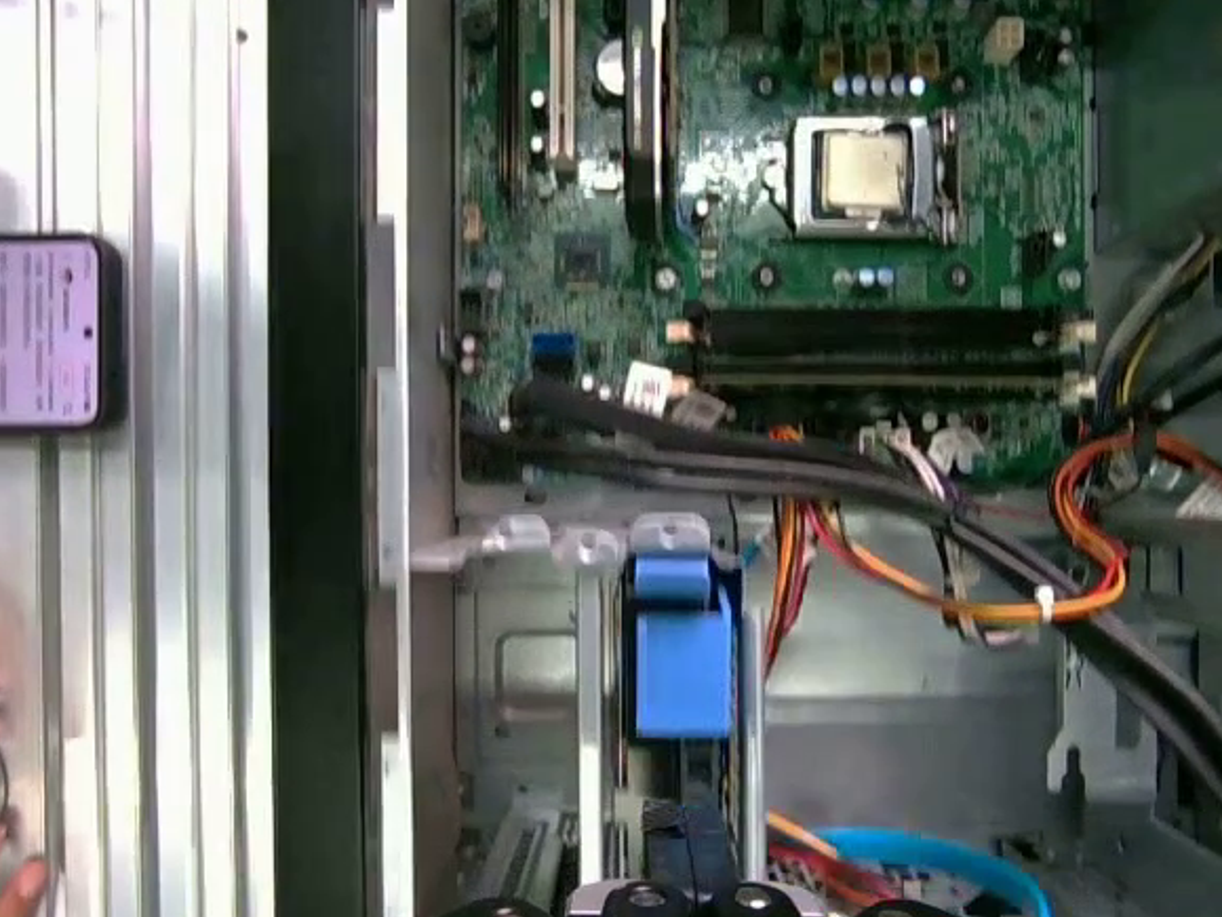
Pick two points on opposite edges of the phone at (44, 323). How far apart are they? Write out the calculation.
Actual size: about 7.8 cm
Edges: (44, 235), (44, 431)
Size in pixels = 431 - 235 = 196 px
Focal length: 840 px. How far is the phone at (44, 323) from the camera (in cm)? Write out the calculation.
Distance = focal length * actual size / size in pixels = 840 * 7.8 / 196 = 33.4 cm
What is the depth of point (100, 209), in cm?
34.0
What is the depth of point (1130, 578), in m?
0.29
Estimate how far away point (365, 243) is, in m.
0.17
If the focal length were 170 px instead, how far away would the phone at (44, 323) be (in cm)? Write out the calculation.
Distance = focal length * actual size / size in pixels = 170 * 7.8 / 196 = 6.8 cm
